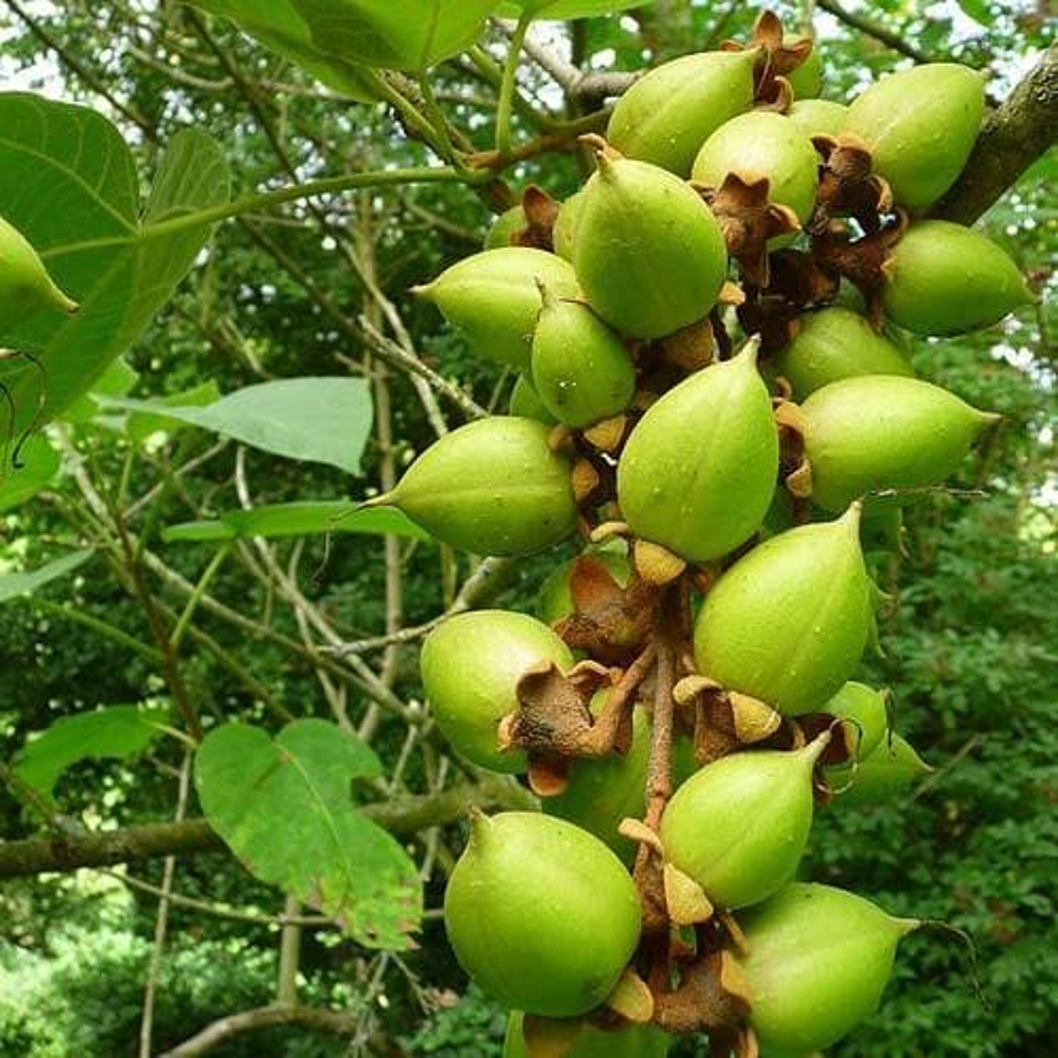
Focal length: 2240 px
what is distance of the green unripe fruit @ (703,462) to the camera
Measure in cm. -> ~41.8 cm.
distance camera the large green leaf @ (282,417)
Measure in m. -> ~0.801 m.
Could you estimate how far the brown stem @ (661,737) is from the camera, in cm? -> ~41.2 cm.
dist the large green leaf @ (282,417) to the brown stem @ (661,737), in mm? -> ~412 mm.
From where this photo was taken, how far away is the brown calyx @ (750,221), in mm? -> ~457 mm.
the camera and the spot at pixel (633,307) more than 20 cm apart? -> Yes.
